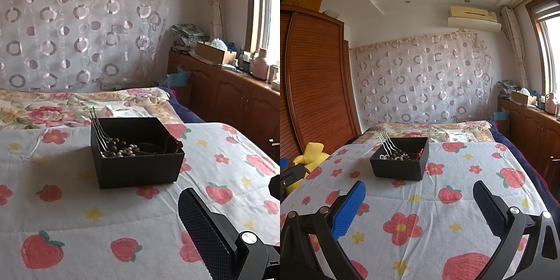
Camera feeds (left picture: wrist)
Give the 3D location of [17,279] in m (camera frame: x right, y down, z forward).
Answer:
(-0.114, 0.146, 0.170)

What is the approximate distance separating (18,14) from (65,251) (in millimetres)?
2004

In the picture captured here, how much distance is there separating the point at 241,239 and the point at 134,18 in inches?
87.04

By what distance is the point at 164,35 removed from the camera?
2.153 metres

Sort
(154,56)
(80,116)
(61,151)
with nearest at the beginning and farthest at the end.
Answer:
(61,151), (80,116), (154,56)

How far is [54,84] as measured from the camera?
196.5 centimetres

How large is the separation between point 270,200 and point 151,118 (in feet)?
0.892

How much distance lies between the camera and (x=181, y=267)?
0.222 m

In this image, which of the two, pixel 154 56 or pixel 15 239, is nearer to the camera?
pixel 15 239

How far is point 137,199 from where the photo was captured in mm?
312

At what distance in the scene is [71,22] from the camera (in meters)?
1.749

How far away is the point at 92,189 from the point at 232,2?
2259 millimetres

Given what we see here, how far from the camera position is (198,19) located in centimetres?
217.2

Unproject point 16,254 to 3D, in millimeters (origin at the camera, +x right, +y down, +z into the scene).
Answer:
(-128, 130, 196)

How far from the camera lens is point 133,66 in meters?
2.164

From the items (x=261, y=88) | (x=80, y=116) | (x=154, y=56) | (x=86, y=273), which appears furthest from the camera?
(x=154, y=56)

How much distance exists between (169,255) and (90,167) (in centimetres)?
19.1

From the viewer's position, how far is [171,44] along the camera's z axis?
2.228m

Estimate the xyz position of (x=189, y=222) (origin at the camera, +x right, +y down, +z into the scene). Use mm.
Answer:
(26, 41, 106)

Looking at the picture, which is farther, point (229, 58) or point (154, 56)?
point (154, 56)

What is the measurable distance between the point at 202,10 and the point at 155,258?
249.5 cm

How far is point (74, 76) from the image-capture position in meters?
2.010
